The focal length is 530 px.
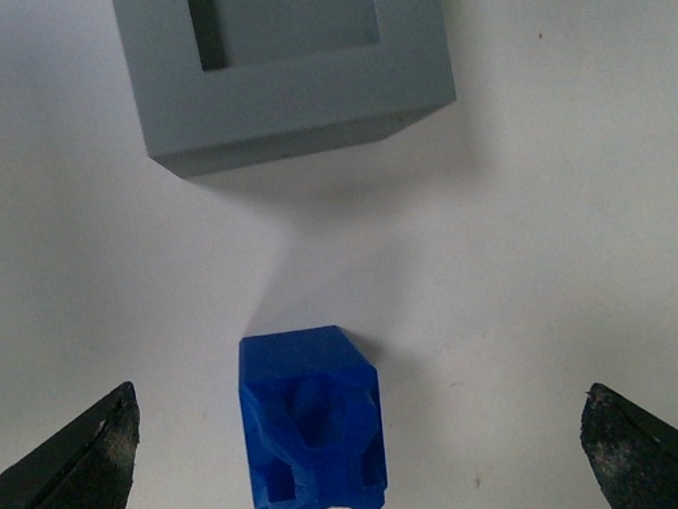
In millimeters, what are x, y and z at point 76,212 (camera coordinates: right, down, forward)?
(-107, -17, 211)

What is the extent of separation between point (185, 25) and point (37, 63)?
4.04 inches

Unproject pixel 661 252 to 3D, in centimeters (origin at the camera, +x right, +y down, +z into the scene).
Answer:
(15.9, -0.1, 27.0)

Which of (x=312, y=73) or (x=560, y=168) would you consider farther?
(x=560, y=168)

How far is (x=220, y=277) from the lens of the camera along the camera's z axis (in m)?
0.23

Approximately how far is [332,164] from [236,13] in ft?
0.29

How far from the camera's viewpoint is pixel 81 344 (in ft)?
0.70

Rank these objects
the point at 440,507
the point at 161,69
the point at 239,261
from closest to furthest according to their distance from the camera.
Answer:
the point at 161,69 < the point at 239,261 < the point at 440,507

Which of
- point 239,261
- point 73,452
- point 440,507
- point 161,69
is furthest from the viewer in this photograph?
point 440,507

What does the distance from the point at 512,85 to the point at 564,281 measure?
0.311 feet

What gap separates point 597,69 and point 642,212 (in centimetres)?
7.2

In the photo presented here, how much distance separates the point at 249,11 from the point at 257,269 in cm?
10.6

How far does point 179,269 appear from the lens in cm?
22.1

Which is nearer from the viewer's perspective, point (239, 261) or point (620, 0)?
point (239, 261)

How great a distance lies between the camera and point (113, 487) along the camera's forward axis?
0.08m

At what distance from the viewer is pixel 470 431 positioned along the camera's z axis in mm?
253

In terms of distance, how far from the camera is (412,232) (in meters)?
0.24

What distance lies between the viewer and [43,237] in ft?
0.68

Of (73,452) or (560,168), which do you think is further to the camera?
(560,168)

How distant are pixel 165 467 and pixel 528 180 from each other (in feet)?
0.68

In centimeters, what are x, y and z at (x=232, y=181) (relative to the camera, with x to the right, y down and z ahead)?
(-4.5, -3.1, 22.4)

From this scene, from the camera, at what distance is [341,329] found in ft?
0.78

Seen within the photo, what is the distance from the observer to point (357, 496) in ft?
0.49
